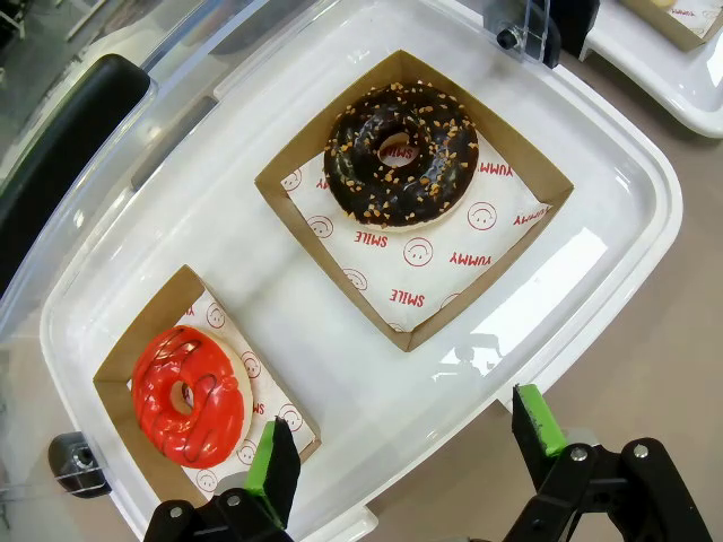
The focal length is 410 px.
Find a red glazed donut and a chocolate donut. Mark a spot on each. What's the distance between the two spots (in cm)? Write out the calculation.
Red glazed donut: pixel (199, 437), depth ≈ 23.1 cm
Chocolate donut: pixel (380, 194), depth ≈ 22.0 cm
Difference across the image ≈ 18.4 cm
Depth difference = 23.1 - 22.0 = 1.1 cm
Total distance = √(difference across the image² + depth difference²) = √(18.4² + 1.1²) = 18.4 cm
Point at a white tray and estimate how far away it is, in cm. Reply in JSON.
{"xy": [385, 405], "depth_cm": 23.5}
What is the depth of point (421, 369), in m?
0.23
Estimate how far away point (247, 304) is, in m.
0.27
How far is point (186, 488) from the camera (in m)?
0.25
